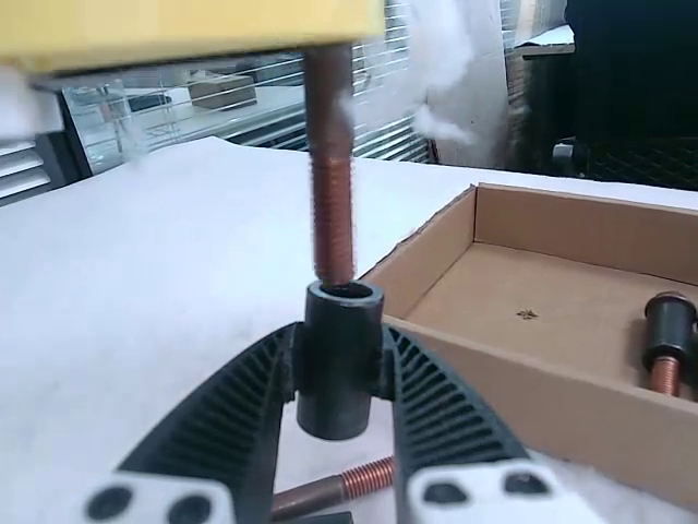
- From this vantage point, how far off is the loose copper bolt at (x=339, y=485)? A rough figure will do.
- 18 cm
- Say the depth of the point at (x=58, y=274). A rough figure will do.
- 39 cm
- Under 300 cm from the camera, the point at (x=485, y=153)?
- Yes
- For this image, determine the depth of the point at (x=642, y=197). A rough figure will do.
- 37 cm
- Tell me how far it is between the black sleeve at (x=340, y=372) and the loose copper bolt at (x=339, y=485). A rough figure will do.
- 8 cm
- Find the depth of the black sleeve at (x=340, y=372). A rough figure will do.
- 11 cm
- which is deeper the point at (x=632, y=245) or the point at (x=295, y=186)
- The point at (x=295, y=186)
